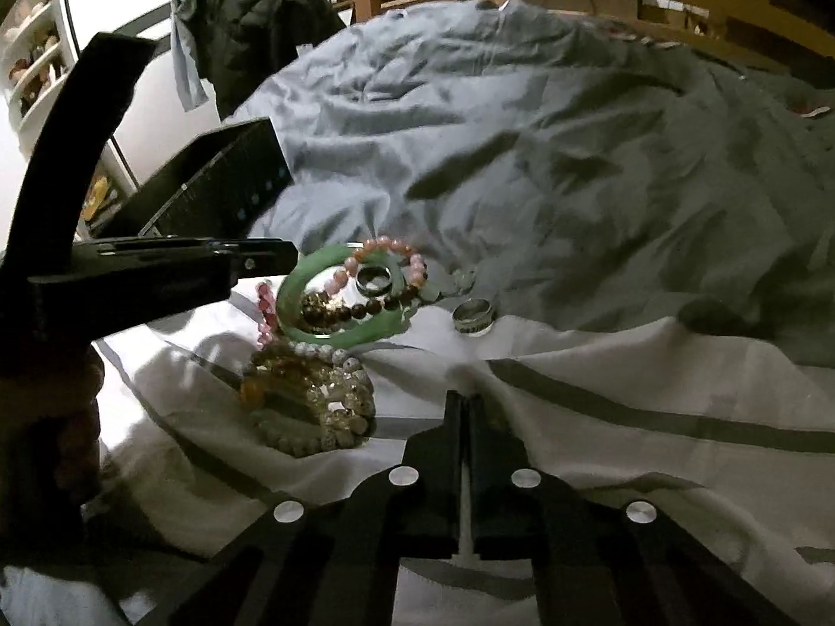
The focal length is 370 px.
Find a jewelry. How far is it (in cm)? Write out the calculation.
Location: (474, 315)
Edges: (452, 315), (493, 315)
Size in pixels = 493 - 452 = 41 px
Actual size ≈ 2.0 cm
Distance = focal length * actual size / size in pixels = 370 * 2.0 / 41 = 18.0 cm
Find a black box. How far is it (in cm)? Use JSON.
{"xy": [223, 180], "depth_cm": 22.9}
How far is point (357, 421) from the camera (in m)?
0.142
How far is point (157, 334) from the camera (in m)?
0.196
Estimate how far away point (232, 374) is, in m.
0.162
